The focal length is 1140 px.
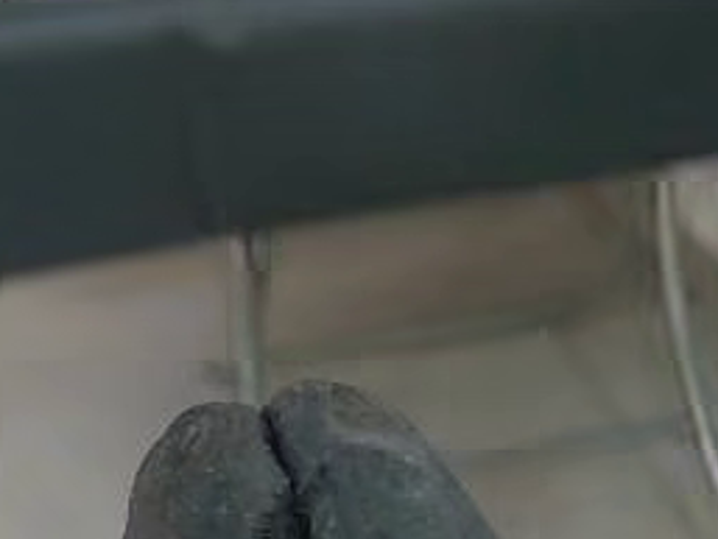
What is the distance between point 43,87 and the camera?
43.6 cm

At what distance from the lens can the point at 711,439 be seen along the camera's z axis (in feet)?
3.694

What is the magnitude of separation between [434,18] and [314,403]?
0.396 metres

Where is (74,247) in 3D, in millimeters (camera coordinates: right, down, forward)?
(-120, -9, 469)

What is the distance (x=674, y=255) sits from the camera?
1145 millimetres

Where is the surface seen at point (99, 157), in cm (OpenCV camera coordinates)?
(-10.5, -4.5, 45.4)

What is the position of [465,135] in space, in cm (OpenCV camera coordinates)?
(4.3, -5.6, 49.3)

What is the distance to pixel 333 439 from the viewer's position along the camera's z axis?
0.082m

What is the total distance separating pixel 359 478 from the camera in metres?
0.077

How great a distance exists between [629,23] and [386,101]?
104mm

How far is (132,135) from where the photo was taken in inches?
17.89

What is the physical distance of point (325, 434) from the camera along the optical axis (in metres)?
0.083

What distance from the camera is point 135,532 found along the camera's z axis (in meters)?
0.074

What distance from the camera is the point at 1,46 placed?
427 millimetres
